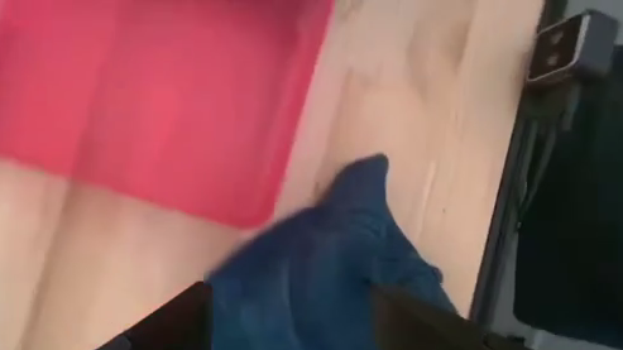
Measure how far the hat @ (x=324, y=315) is from the gripper's fingertips.
(A) 27 cm
(B) 13 cm
(C) 18 cm
(D) 39 cm
(C)
